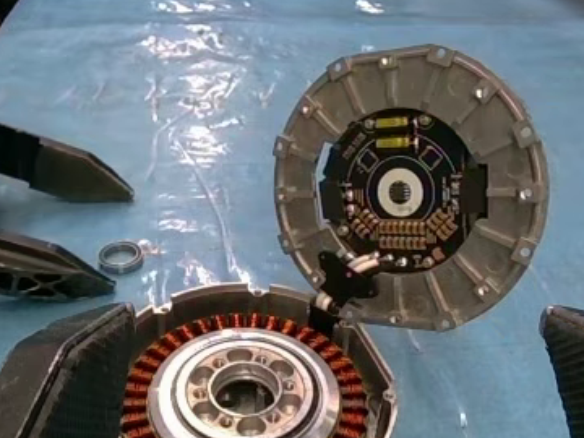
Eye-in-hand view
distance to point x=229, y=20 minus distance to point x=33, y=249 - 13.0 in
point x=70, y=360/point x=195, y=250 farther from lens - Point x=195, y=250
point x=284, y=187 distance to camera - 8.7 in
point x=383, y=93 camera depth - 8.0 in
